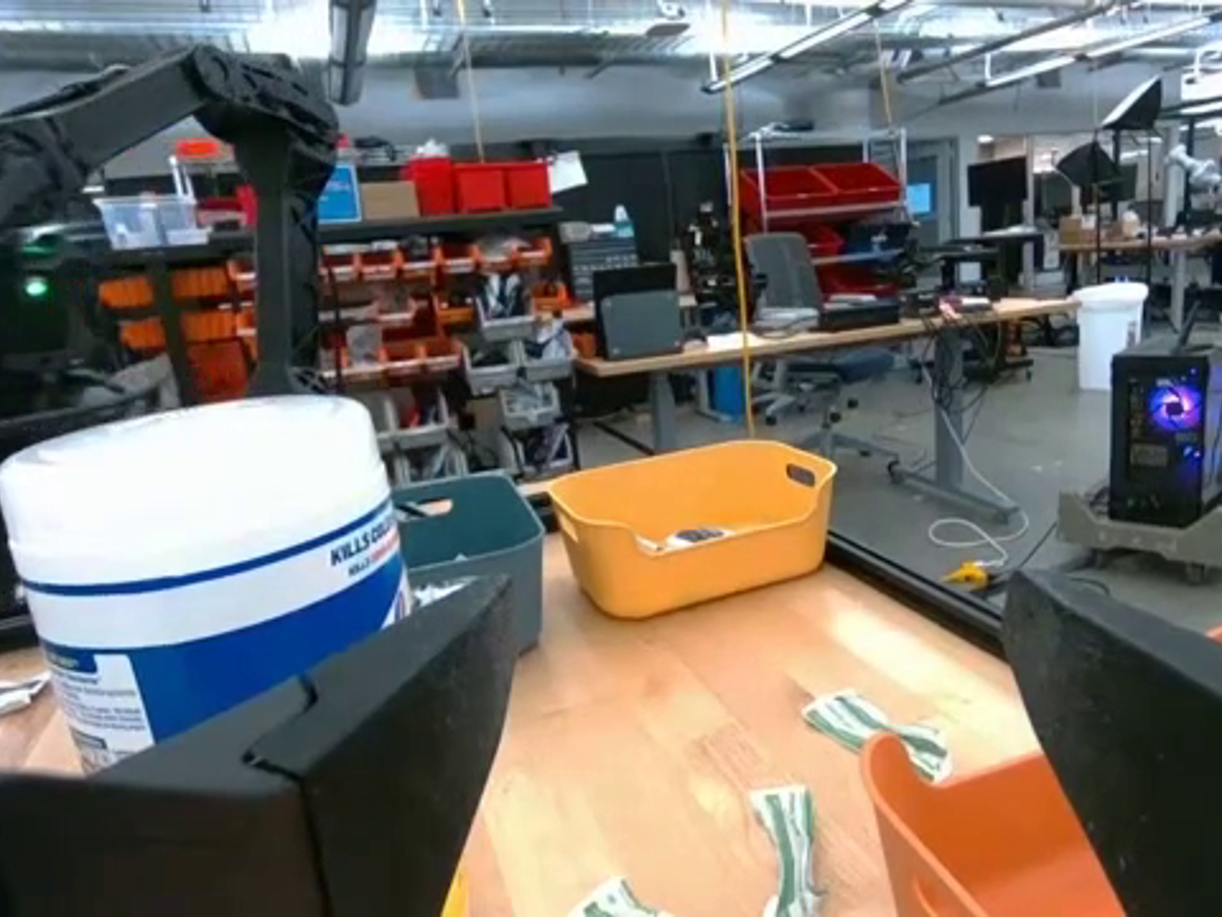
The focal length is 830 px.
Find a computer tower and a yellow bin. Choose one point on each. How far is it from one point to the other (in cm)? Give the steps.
Computer tower: pixel (1174, 385), depth ≈ 224.8 cm
Yellow bin: pixel (739, 487), depth ≈ 71.2 cm
Offset across the image ≈ 133.1 cm
Depth offset = 224.8 - 71.2 = 153.6 cm
Straight-line distance = √(offset across the image² + depth offset²) = √(133.1² + 153.6²) = 203.2 cm
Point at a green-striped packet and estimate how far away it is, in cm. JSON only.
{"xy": [841, 714], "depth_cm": 44.0}
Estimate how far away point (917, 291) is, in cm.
295.1
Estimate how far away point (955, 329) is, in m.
2.791
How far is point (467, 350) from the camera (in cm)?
224.7
